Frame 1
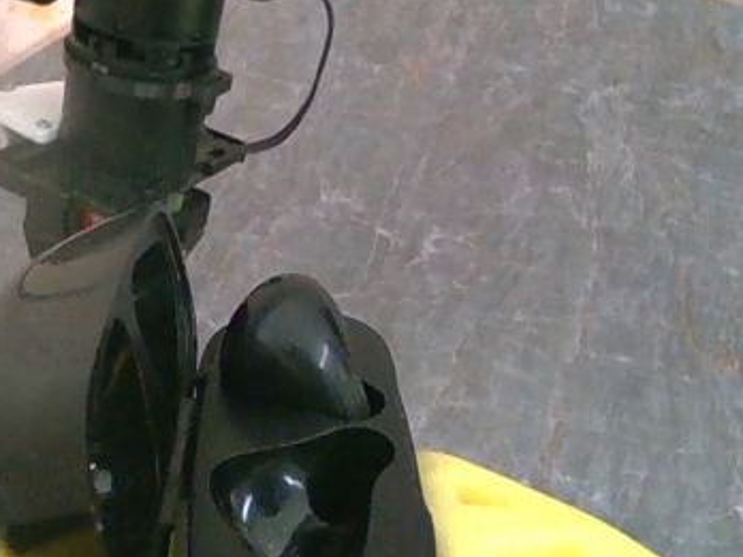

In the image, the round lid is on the left.
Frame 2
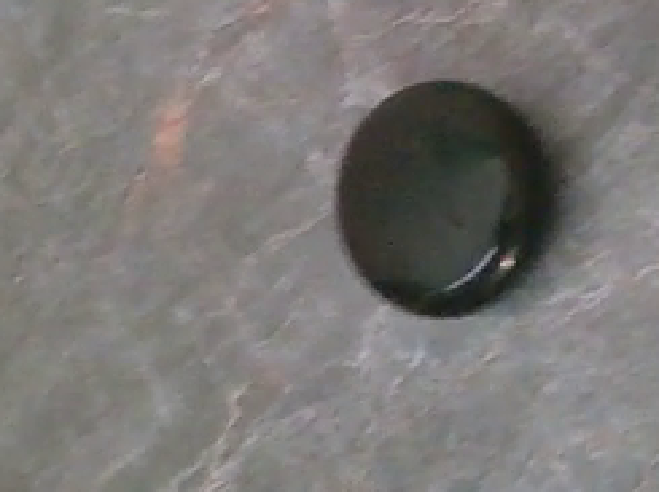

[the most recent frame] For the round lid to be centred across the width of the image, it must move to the left.
